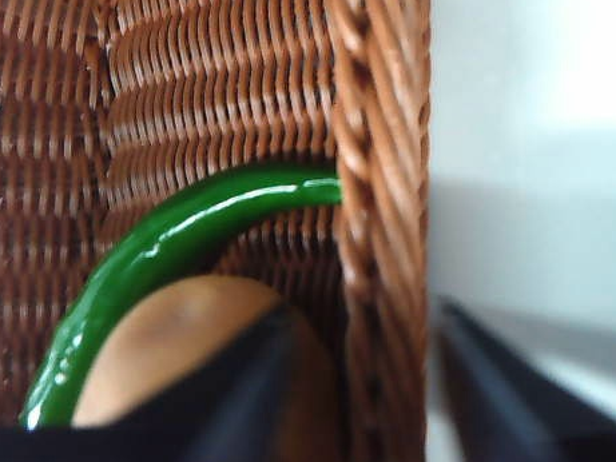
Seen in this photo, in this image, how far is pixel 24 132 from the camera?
0.218 m

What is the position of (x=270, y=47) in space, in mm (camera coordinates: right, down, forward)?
(-11, -54, 175)

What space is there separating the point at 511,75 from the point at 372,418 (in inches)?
3.72

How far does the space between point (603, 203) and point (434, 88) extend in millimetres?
56

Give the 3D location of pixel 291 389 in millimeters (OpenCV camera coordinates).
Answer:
(-3, 30, 118)

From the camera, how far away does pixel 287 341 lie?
0.372 feet

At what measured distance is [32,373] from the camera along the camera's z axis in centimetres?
22.4

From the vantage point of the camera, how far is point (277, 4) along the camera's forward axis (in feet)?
0.577

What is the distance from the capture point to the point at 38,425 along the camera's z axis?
0.155 m

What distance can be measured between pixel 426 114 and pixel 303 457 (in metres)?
0.097

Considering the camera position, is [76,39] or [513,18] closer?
[513,18]

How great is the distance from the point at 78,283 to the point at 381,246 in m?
0.153

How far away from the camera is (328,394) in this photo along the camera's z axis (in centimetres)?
12.4

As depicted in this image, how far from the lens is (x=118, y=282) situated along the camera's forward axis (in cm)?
15.9

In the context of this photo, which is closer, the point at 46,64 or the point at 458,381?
the point at 458,381

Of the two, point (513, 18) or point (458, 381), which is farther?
point (513, 18)

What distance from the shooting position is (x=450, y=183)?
0.164 meters

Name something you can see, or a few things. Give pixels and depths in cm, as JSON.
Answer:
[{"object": "basket", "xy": [377, 92], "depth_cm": 11.0}]
